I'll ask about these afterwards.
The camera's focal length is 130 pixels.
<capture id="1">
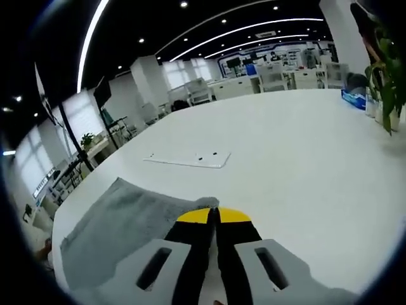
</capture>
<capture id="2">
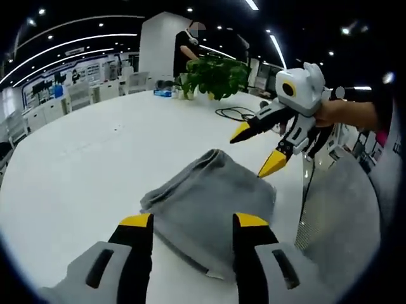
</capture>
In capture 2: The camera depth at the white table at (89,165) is 0.26m.
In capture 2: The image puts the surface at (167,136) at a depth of 0.41m.
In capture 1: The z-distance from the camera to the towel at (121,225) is 0.18m.
